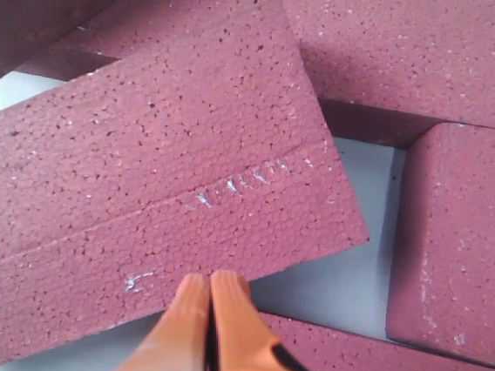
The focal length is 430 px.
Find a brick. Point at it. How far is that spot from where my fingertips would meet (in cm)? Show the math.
Where the fingertips would meet: pixel (212, 304), depth ≈ 12.0 cm
Brick: pixel (184, 158), depth ≈ 19.8 cm
Ahead = object depth - fingertip depth = 19.8 - 12.0 = 7.8 cm
Right of the fingertips ≈ -1.3 cm
Down from the fingertips ≈ -4.6 cm
Straight-line distance = √(ahead² + right² + down²) = √(7.8² + (-1.3)² + (-4.6)²) = 9.1 cm
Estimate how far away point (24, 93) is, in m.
0.30
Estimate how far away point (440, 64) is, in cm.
24.0
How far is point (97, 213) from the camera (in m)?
0.20
